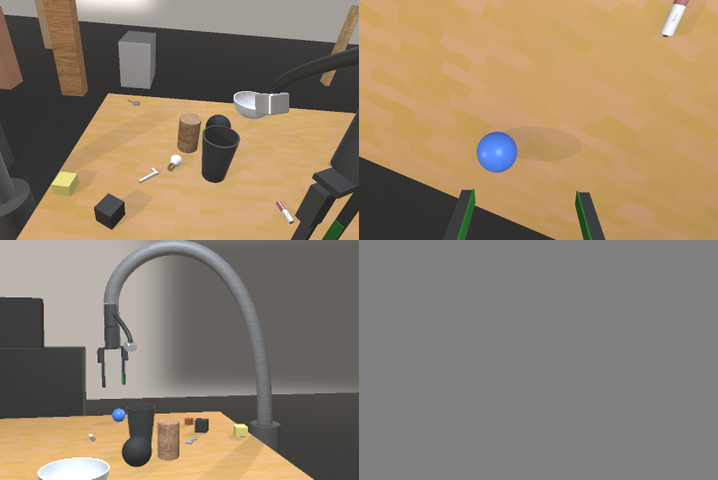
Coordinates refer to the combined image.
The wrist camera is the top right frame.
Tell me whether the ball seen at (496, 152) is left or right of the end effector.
Left
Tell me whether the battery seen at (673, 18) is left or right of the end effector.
Right
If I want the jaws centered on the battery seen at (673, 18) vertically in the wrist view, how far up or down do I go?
Up by 0.098 m
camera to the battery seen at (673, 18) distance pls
0.204 m
